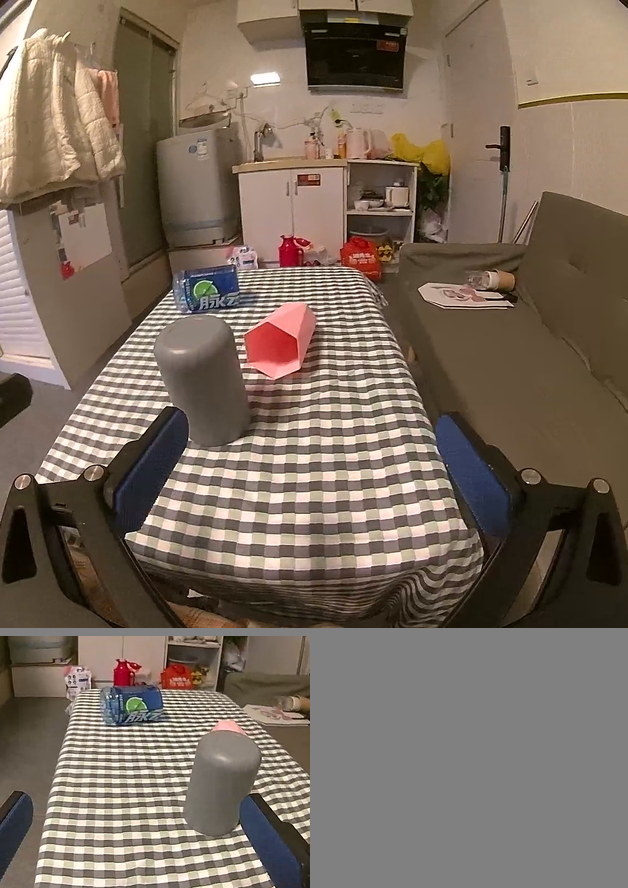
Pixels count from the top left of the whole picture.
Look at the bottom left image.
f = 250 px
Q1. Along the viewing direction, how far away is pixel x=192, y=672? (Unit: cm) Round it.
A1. Around 209 centimeters.

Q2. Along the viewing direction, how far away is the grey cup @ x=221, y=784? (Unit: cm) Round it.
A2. Around 24 centimeters.

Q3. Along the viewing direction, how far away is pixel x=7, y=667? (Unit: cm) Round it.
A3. Around 169 centimeters.

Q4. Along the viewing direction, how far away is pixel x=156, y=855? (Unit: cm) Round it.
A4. Around 25 centimeters.

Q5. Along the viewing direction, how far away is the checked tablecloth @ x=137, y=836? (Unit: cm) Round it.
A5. Around 27 centimeters.

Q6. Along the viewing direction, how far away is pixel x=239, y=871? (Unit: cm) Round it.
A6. Around 24 centimeters.

